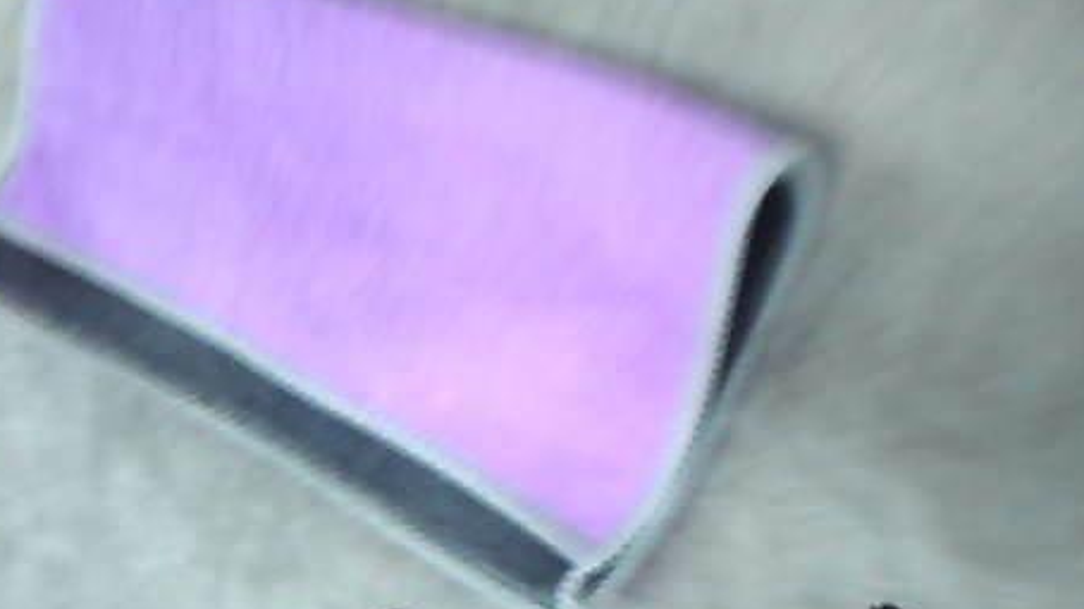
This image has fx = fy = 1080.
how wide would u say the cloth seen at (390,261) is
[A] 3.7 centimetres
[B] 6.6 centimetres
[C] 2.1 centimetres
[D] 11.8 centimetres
D
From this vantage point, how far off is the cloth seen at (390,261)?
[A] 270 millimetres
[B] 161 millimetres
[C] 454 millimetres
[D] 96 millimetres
A
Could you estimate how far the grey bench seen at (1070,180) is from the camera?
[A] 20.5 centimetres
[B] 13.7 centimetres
A
